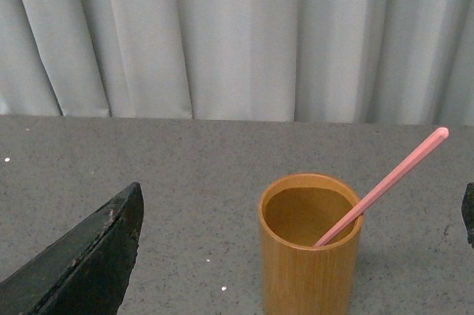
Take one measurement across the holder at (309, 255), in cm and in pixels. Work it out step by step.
Physical size ≈ 7.4 cm
Edges: (261, 254), (357, 254)
Size in the image = 357 - 261 = 96 px
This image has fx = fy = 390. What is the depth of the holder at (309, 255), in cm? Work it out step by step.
Distance from the camera = focal length · physical size / size in the image = 390 · 7.4 / 96 = 30.1 cm
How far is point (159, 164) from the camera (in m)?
0.549
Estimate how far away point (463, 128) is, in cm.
63.2
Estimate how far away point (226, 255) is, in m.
0.417
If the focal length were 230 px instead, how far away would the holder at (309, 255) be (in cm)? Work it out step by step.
Distance from the camera = focal length · physical size / size in the image = 230 · 7.4 / 96 = 17.7 cm
